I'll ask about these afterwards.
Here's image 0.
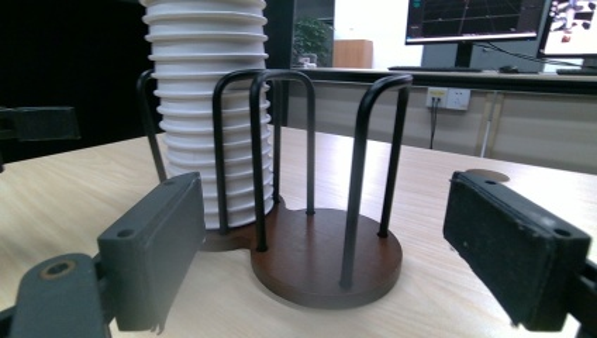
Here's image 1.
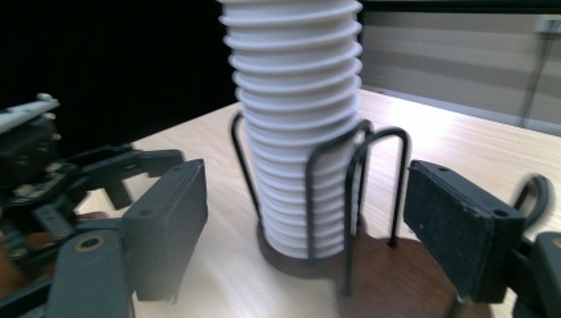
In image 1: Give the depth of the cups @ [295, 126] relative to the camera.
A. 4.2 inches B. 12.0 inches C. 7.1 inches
C
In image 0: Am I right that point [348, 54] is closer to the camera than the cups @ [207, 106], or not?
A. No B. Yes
A
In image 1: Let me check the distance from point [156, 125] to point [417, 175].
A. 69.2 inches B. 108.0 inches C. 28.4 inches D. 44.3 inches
D
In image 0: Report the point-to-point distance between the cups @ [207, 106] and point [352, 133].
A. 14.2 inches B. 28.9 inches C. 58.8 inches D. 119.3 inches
C
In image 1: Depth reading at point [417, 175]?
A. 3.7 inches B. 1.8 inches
A
